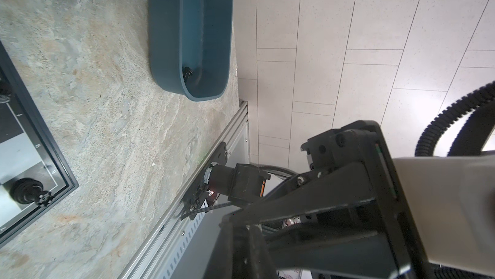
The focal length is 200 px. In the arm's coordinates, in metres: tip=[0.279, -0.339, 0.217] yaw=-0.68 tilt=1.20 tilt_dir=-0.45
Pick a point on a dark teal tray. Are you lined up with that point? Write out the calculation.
Dark teal tray: at (164, 16)
Where the gripper would land if lowered straight down: (9, 166)
Error right in the image ≈ 0.169 m
Error up in the image ≈ 0.126 m
Image right, in the arm's axes = (cos(yaw), sin(yaw)) = (cos(-0.68), sin(-0.68)) = (0.778, -0.629)
Image up, in the arm's axes = (-sin(yaw), cos(yaw)) = (0.629, 0.778)
Move = error right * image right + error up * image up = 0.169 * (0.778, -0.629) + 0.126 * (0.629, 0.778) = (0.211, -0.008) m
Target = tip + move = (0.279, -0.339) + (0.211, -0.008) = (0.490, -0.347) m
Distance to move = sqrt(0.211^2 + (-0.008)^2) = 0.211 m
Lined up (within 0.02 m)? 0.211 >= 0.02, so no
